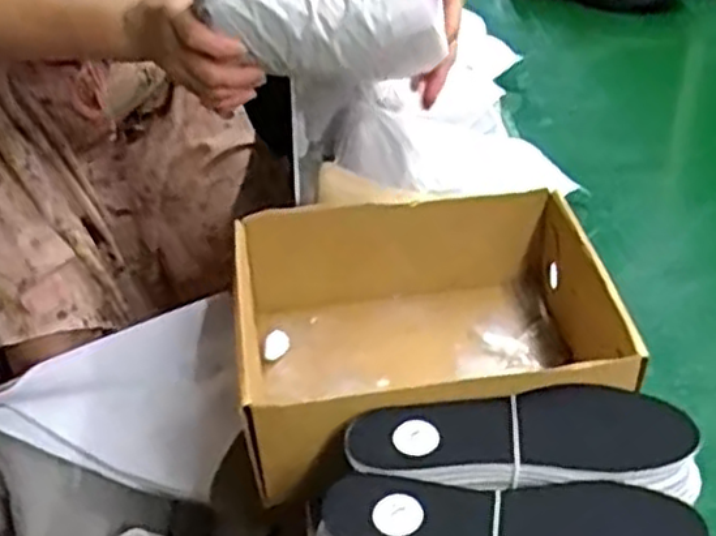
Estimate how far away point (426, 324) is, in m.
0.63
